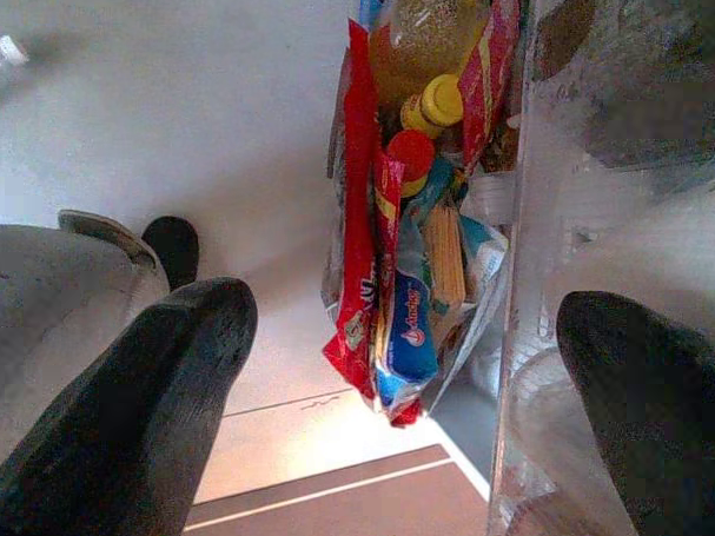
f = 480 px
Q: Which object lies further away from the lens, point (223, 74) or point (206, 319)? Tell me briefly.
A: Between point (206, 319) and point (223, 74), the one that lies farther from the camera is point (223, 74).
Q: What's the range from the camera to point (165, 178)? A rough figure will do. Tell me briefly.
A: Point (165, 178) sits 579mm from the camera.
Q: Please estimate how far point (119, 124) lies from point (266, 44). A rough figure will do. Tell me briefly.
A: As the crow flies, point (119, 124) to point (266, 44) is 200mm.
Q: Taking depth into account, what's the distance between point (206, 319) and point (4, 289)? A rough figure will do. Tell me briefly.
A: Straight-line distance, point (206, 319) to point (4, 289): 89mm.
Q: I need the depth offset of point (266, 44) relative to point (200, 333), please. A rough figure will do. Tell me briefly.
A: From the viewpoint, point (266, 44) is farther than point (200, 333) by approximately 510mm.
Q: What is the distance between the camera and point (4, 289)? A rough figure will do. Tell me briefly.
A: Point (4, 289) is at a depth of 130mm.
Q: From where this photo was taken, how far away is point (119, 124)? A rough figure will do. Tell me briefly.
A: In this image, the depth of point (119, 124) is roughly 558mm.
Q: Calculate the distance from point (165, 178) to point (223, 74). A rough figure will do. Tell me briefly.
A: The segment joining point (165, 178) and point (223, 74) has a length of 144mm.
